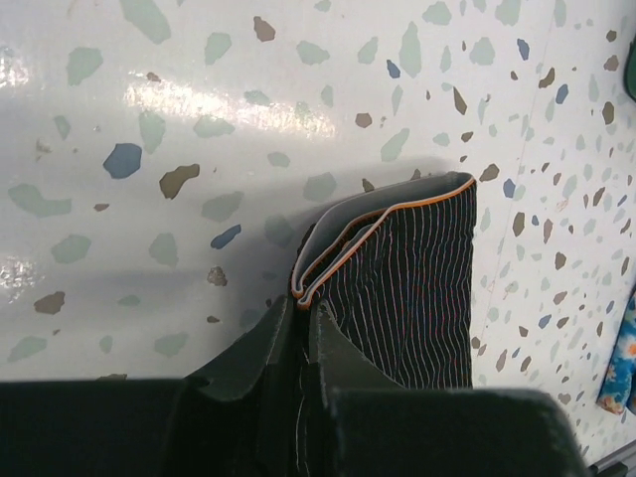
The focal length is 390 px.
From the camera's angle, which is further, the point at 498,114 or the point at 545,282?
the point at 545,282

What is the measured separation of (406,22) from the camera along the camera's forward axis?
0.20 metres

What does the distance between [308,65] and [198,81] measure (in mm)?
53

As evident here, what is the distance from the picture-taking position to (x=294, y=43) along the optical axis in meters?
0.18

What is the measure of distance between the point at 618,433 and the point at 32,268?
667 mm

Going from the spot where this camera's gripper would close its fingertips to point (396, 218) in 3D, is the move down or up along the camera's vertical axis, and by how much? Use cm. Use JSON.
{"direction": "up", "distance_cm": 3.6}

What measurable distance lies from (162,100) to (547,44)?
25.3cm

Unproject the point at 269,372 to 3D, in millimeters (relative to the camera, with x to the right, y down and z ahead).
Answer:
(-12, 28, 83)

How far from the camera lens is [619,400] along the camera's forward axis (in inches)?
17.08

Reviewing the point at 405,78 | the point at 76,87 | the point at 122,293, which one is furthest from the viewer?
the point at 405,78

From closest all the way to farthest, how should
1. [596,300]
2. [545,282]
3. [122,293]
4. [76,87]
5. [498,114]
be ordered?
[76,87], [122,293], [498,114], [545,282], [596,300]

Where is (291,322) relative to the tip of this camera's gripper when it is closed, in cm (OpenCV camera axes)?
(-0.3, 0.2, -2.0)

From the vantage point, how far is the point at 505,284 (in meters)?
0.30

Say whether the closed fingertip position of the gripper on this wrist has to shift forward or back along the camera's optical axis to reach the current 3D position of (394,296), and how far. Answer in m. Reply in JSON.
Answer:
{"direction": "forward", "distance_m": 0.052}

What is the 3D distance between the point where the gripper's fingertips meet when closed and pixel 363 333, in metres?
0.06

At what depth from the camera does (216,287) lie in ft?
0.61

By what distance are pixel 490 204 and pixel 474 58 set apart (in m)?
0.10

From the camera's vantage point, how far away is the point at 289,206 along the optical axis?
19.5cm

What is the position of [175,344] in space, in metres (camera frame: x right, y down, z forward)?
(-0.071, 0.049, 0.183)

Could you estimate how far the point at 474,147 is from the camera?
249 mm

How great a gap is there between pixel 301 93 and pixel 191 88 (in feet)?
0.17

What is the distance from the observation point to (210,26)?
15.7cm

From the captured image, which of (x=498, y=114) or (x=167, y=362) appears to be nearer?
(x=167, y=362)

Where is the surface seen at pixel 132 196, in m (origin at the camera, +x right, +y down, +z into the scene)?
(-0.079, -0.019, 0.158)

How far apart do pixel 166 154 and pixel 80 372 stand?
100mm

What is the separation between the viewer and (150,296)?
0.563 feet

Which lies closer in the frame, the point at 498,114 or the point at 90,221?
the point at 90,221
